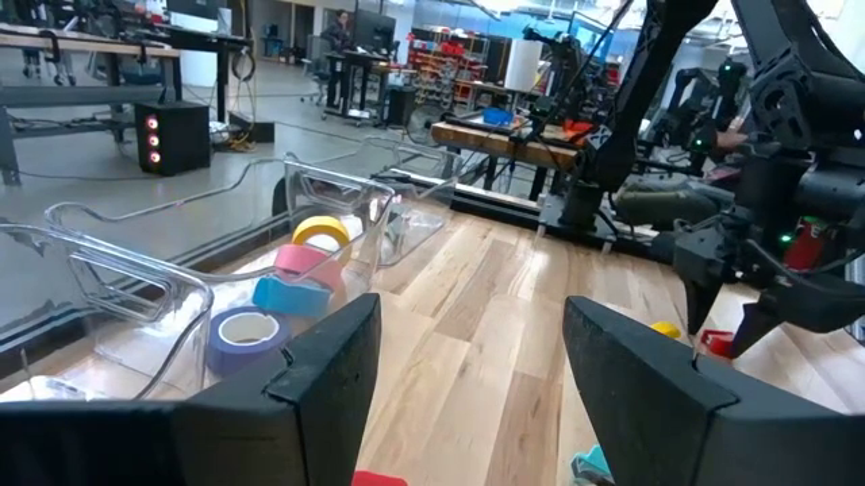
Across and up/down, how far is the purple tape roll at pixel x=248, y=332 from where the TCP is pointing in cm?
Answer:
15.3 to the left / 11.9 down
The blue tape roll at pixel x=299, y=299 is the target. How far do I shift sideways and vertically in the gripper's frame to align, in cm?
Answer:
12.5 to the left / 11.1 down
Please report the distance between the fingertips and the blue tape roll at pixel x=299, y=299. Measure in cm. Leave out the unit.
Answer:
28.6
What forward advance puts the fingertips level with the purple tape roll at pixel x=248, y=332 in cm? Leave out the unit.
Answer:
19.2
